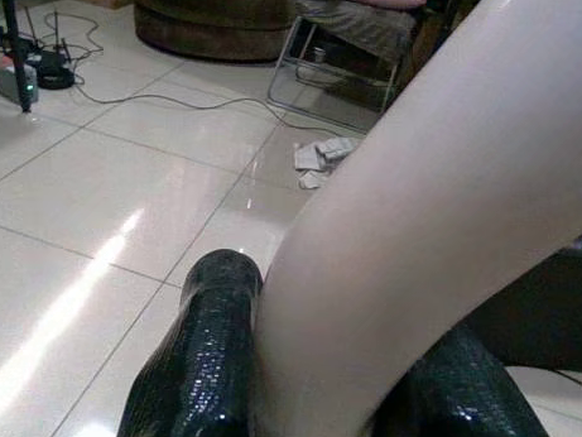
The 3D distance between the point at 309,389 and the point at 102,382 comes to 86.3 centimetres.
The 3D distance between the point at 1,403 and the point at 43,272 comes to 30.5 centimetres.
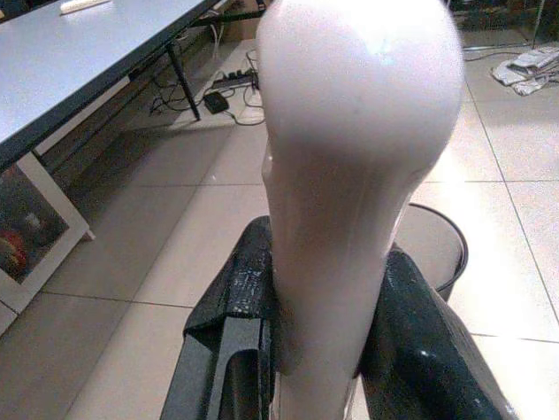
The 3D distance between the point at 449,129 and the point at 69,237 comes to 137.3 centimetres.
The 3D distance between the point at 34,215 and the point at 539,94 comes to 186.1 centimetres.
